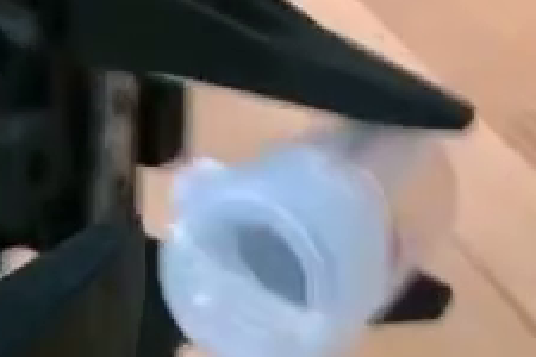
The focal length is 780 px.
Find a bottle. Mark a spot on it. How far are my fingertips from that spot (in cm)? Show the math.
Where the fingertips would meet: pixel (347, 262), depth ≈ 11.0 cm
Bottle: pixel (308, 224), depth ≈ 10.8 cm
Ahead = object depth - fingertip depth = 10.8 - 11.0 = -0.2 cm
Right of the fingertips ≈ -0.6 cm
Down from the fingertips ≈ -0.5 cm
Distance = √(ahead² + right² + down²) = √((-0.2)² + (-0.6)² + (-0.5)²) = 0.8 cm
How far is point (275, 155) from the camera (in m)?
0.117
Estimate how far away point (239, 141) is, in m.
0.420
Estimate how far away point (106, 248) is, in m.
0.095
